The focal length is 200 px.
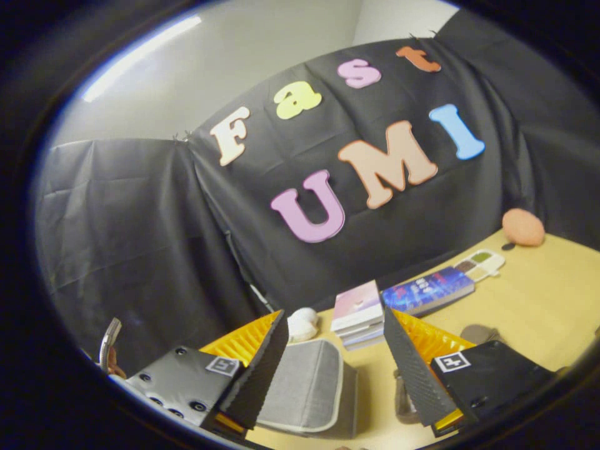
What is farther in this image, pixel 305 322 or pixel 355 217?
pixel 355 217

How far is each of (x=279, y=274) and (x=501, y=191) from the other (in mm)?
1195

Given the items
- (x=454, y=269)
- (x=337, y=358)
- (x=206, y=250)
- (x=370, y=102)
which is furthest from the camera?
(x=206, y=250)

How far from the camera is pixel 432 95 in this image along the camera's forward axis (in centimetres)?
62.6

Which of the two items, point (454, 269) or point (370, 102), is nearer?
point (454, 269)

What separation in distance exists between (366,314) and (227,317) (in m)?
0.62

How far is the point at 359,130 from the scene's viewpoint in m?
0.79

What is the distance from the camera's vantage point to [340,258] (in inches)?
36.27

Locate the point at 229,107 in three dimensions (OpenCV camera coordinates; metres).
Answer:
(-0.469, -0.798, 0.992)

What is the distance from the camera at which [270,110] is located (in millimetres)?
913

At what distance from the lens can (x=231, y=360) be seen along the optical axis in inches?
2.73

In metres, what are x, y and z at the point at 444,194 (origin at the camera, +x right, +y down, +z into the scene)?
(0.608, -0.163, 0.709)

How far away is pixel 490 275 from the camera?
0.39 m

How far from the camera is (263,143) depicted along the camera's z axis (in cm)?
94.9

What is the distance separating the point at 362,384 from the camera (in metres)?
0.31

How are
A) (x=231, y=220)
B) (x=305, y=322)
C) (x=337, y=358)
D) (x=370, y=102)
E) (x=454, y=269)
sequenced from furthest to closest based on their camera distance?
(x=231, y=220) > (x=370, y=102) > (x=305, y=322) > (x=454, y=269) > (x=337, y=358)

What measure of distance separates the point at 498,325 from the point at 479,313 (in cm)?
8.2

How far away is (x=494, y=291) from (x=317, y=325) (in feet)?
2.13

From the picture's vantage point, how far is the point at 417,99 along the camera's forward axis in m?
0.66

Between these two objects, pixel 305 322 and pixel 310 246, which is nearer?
pixel 305 322

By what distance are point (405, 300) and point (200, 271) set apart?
2.655 ft

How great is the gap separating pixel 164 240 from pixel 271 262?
21.89 inches

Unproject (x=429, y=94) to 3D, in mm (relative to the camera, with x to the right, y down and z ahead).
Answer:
(560, -736, 634)
